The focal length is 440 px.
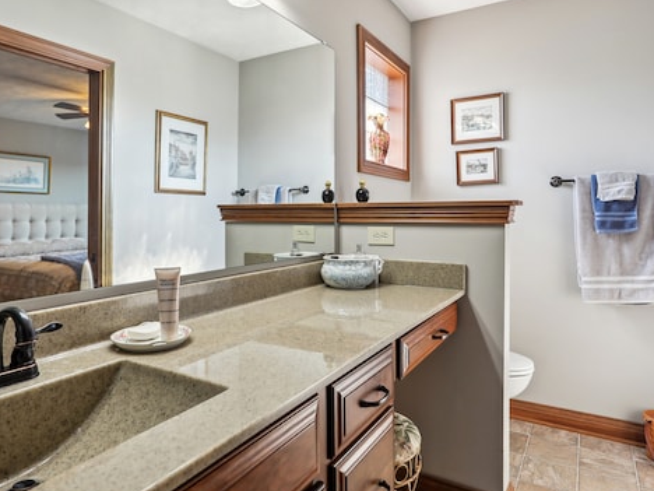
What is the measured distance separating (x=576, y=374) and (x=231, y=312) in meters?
2.21

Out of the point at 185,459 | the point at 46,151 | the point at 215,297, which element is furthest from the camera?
the point at 215,297

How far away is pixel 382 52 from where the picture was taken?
2.62 meters

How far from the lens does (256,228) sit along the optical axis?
1676 millimetres

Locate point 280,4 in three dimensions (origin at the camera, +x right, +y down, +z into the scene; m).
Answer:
(-0.19, -0.98, 1.77)

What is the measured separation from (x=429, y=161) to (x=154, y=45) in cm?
218

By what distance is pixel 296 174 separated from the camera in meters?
1.89

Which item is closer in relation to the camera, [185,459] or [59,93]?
[185,459]

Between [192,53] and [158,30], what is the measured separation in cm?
14

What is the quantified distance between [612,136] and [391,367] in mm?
2170

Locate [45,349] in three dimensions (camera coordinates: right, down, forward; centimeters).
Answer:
(-58, 21, 92)

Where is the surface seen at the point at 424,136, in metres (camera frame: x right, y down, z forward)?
(0.67, -0.75, 3.05)

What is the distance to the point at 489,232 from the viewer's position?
5.66ft

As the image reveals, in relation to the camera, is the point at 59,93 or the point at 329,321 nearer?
the point at 59,93

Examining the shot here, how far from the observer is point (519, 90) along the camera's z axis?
2738 mm

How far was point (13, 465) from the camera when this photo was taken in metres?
0.74

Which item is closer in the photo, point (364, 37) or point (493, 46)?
point (364, 37)

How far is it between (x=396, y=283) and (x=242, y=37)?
1.15 m

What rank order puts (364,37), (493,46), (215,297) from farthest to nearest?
(493,46) → (364,37) → (215,297)

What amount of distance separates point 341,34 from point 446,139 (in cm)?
113

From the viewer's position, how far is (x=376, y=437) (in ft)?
3.60

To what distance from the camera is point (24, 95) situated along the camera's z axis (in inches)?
35.9

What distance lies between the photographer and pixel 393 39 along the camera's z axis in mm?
2788
